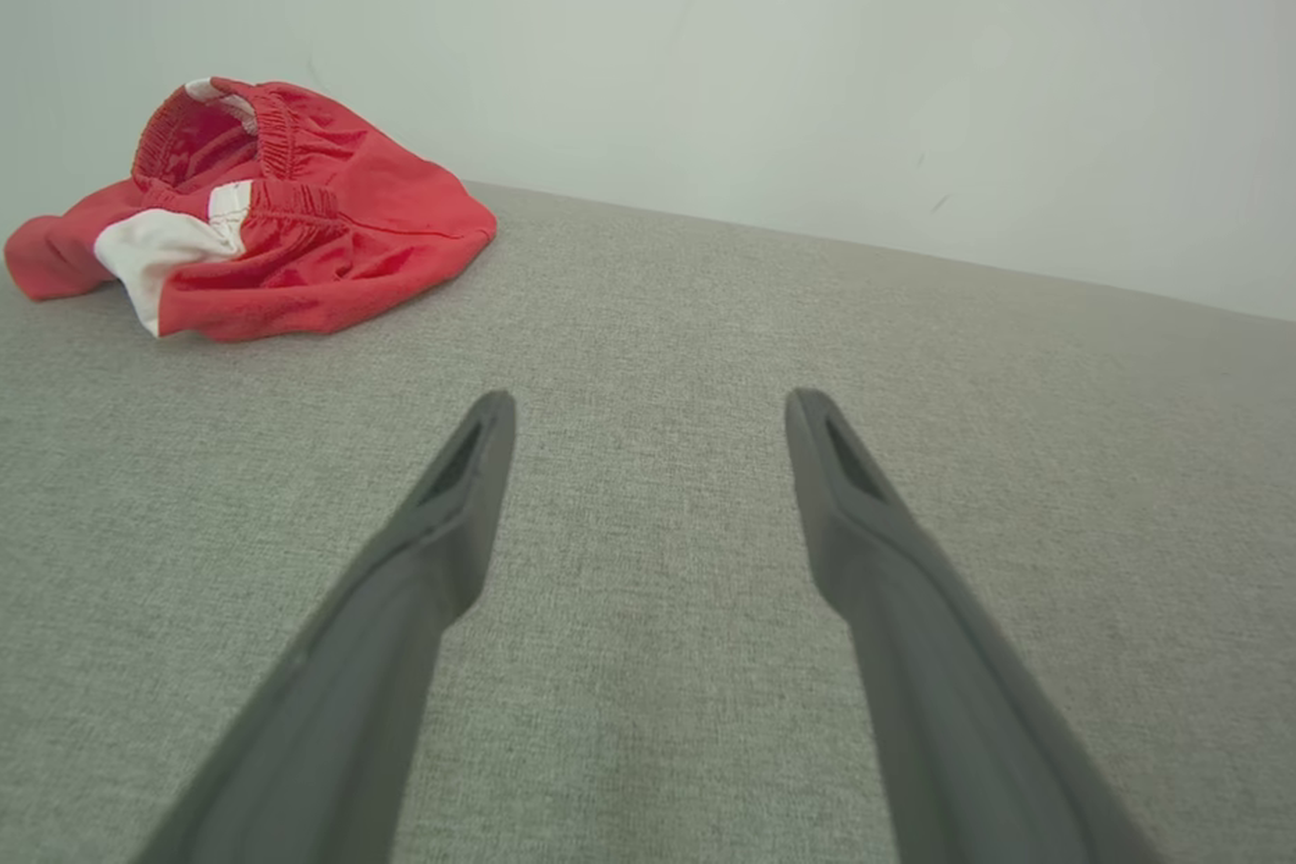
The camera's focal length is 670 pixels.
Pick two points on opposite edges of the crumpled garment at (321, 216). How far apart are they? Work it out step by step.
True size ≈ 22.1 cm
Endpoints: (82, 199), (495, 229)
Size in pixels = √((495 − 82)² + (229 − 199)²) = 414 px
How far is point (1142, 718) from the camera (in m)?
0.193
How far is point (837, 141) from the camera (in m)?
0.606
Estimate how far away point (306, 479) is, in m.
0.220
